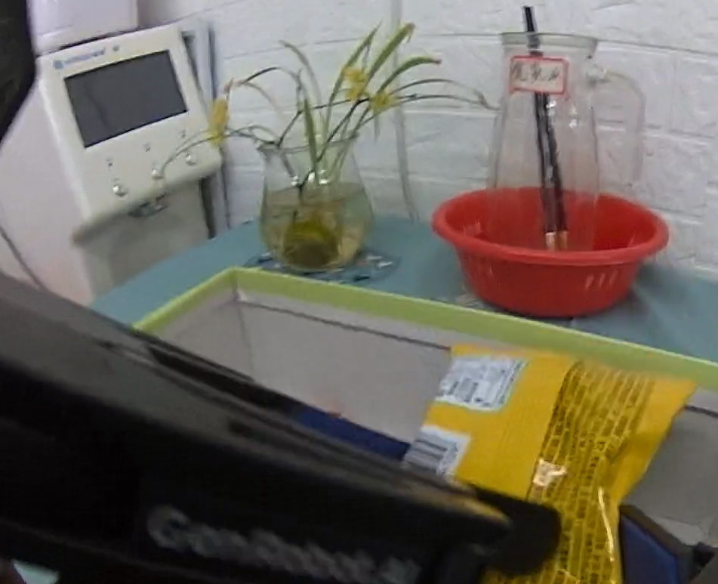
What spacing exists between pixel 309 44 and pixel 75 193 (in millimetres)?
319

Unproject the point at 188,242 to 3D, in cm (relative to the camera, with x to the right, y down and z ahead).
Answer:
(-25.4, -7.7, 80.8)

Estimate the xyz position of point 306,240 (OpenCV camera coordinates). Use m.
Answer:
(-0.049, -0.048, 0.525)

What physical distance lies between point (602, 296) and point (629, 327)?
0.03m

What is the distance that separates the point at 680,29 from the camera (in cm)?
38.8

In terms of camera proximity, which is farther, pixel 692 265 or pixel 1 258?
pixel 1 258

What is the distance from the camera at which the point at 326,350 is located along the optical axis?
11.76 inches

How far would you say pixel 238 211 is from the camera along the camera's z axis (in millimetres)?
799

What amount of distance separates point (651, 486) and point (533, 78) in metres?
0.30

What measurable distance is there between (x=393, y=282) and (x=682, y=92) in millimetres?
309

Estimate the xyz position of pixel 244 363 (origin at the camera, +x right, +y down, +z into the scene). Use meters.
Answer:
(-0.071, 0.042, 0.338)

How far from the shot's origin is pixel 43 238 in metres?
0.70

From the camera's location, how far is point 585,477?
12.8 centimetres

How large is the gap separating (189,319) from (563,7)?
0.41 meters

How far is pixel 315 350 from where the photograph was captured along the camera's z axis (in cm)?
30.4

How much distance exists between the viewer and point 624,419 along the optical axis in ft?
0.44

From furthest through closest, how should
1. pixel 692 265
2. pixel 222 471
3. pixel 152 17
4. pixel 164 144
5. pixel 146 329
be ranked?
pixel 152 17, pixel 164 144, pixel 692 265, pixel 146 329, pixel 222 471

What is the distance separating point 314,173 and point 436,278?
0.501ft

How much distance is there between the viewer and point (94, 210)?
0.61 meters

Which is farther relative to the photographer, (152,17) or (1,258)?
(1,258)

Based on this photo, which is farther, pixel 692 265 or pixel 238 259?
pixel 238 259

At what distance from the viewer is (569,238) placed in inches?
17.35

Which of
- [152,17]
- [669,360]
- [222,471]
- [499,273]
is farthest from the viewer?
[152,17]
